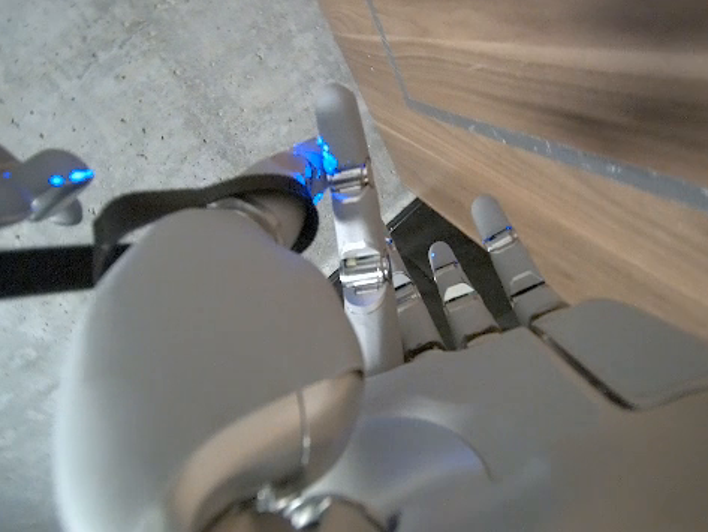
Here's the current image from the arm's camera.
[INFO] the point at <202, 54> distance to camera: 0.592 m
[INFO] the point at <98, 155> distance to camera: 0.606 m
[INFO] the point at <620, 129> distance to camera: 0.220 m
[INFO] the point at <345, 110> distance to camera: 0.119 m
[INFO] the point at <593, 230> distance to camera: 0.302 m
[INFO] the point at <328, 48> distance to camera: 0.650 m
